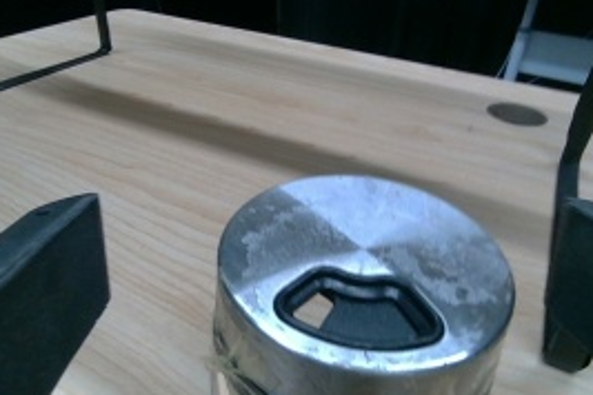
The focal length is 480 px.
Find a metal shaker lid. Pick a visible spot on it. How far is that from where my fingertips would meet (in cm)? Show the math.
Where the fingertips would meet: at (321, 216), depth ≈ 11.2 cm
Metal shaker lid: at (380, 367), depth ≈ 6.8 cm
Ahead = object depth - fingertip depth = 6.8 - 11.2 = -4.4 cm
Right of the fingertips ≈ 0.5 cm
Down from the fingertips ≈ 1.8 cm
Distance = √(ahead² + right² + down²) = √((-4.4)² + 0.5² + 1.8²) = 4.8 cm
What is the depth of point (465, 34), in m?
1.924
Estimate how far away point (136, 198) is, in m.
0.285
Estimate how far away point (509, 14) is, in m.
1.801
